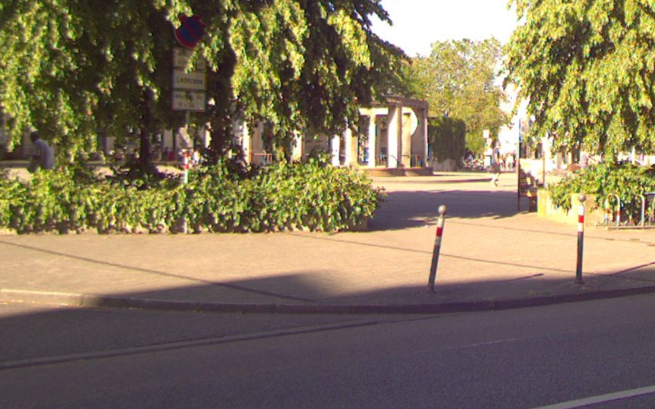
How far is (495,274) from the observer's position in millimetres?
9566

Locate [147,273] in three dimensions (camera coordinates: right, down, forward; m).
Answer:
(-2.04, 0.76, 9.72)

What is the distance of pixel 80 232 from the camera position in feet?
44.4

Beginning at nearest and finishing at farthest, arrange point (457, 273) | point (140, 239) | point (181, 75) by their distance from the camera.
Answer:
1. point (457, 273)
2. point (140, 239)
3. point (181, 75)

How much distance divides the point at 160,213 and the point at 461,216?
5.79m

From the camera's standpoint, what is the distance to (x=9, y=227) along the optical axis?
14167 mm

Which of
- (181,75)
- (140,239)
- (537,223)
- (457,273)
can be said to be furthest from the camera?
(537,223)

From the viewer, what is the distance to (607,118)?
1547cm

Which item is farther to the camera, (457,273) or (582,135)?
(582,135)

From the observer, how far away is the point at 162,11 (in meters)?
13.1

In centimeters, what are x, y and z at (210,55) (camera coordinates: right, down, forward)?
(-193, -243, 1355)

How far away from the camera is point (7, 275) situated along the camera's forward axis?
962cm

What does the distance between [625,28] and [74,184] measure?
10.5 metres

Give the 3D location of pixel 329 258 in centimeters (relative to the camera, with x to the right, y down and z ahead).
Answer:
(5, 70, 1068)

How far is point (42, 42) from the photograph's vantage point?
12.7 metres

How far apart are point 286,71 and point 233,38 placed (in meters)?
1.61

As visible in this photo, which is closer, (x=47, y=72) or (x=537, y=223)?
(x=47, y=72)

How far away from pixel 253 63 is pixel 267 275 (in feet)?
16.5

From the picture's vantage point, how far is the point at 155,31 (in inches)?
536

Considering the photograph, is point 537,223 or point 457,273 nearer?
point 457,273

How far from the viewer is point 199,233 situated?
1356 cm

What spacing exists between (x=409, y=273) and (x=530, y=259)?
201 cm

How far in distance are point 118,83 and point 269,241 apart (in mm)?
4112
